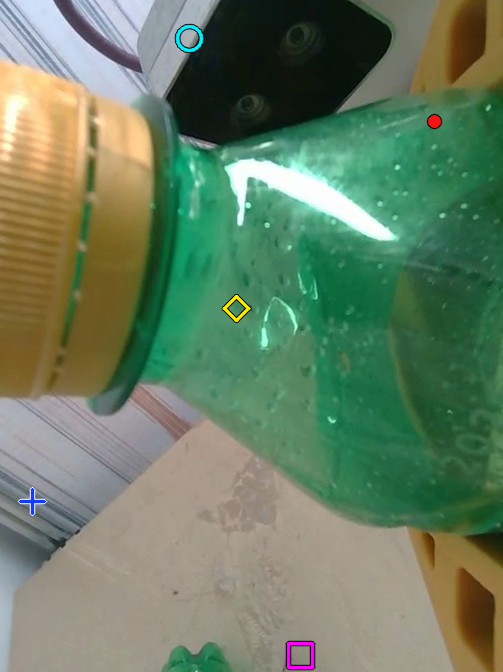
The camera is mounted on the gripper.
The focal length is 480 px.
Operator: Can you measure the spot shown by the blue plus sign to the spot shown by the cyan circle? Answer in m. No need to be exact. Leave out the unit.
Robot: 0.78
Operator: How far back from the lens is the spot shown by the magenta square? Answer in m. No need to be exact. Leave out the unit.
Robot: 0.39
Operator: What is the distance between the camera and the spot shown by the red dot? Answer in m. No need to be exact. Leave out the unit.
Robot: 0.06
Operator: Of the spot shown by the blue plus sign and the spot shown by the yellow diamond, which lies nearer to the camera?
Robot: spot shown by the yellow diamond
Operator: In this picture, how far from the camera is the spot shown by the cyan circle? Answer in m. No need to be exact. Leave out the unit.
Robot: 0.09
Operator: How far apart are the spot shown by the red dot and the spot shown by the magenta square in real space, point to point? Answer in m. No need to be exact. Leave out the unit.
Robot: 0.44
